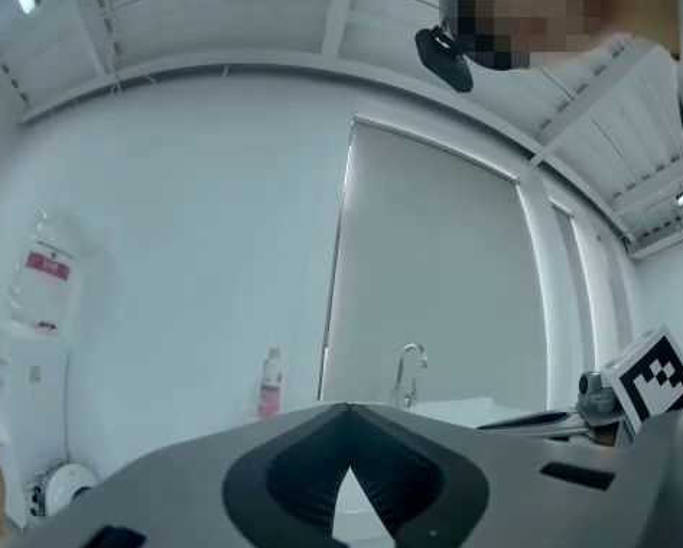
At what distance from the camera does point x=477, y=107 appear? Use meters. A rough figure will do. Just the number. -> 1.27
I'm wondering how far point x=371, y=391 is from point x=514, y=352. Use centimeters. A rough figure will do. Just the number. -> 94
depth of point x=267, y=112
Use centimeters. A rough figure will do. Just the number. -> 112
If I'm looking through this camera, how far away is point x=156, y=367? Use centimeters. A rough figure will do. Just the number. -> 59
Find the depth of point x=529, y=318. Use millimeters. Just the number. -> 1138
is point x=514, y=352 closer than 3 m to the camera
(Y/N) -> Y
